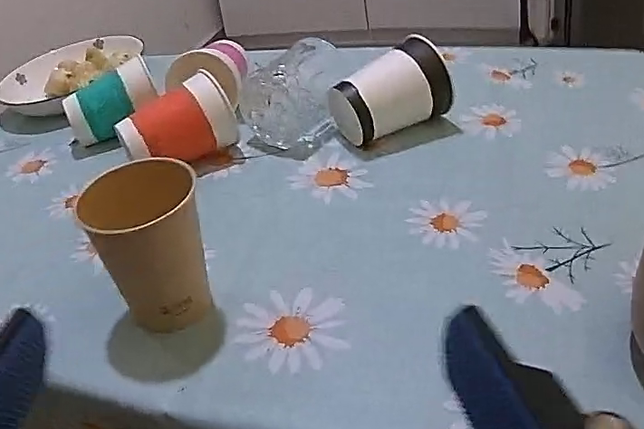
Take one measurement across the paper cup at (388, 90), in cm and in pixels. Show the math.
Real size ≈ 6.1 cm
Opposite edges: (373, 60), (406, 126)
Size in the image = √((406 − 373)² + (126 − 60)²) = 74 px
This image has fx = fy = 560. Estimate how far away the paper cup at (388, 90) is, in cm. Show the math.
Depth = focal length × real size ÷ size in the image = 560 × 6.1 ÷ 74 = 46.2 cm
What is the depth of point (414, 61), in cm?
43.7
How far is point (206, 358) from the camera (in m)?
0.302
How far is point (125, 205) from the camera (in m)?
0.330
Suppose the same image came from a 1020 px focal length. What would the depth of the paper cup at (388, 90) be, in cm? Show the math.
Depth = focal length × real size ÷ size in the image = 1020 × 6.1 ÷ 74 = 84.1 cm
